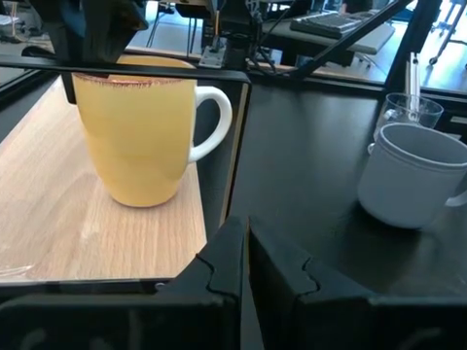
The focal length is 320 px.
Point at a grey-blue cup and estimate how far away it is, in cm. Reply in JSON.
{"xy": [413, 171], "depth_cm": 29.6}
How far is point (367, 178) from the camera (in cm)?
34.9
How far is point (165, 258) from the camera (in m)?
0.217
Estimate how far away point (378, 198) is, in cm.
33.5
